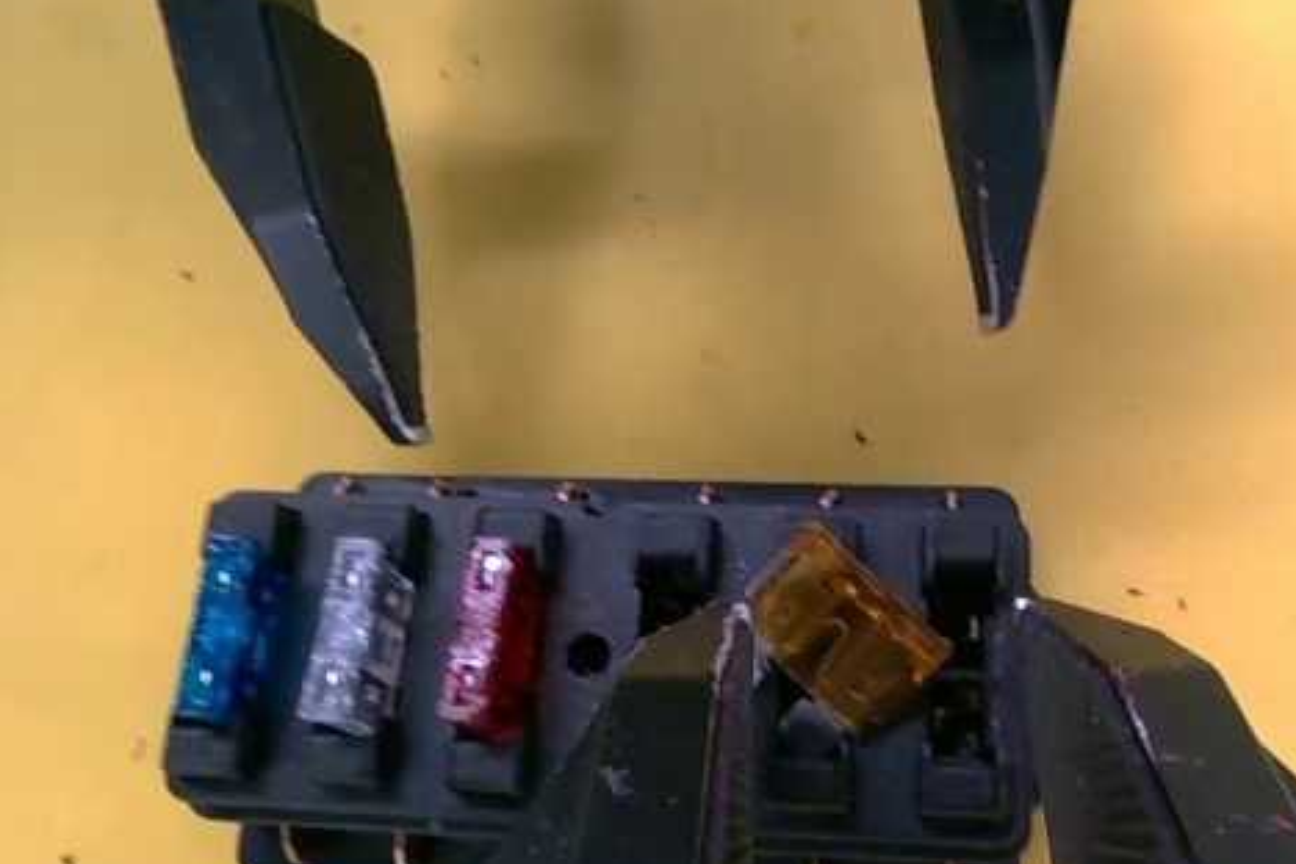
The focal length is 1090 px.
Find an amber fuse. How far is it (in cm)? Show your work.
Location: (846, 627)
Opposite edges: (772, 572), (912, 702)
Size in the image = √((912 - 772)² + (702 - 572)²) = 191 px
Real size ≈ 2.0 cm
Distance from the camera = focal length · real size / size in the image = 1090 · 2.0 / 191 = 11.4 cm
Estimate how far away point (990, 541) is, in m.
0.12
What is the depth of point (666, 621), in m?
0.12
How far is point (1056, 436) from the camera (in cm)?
14.4
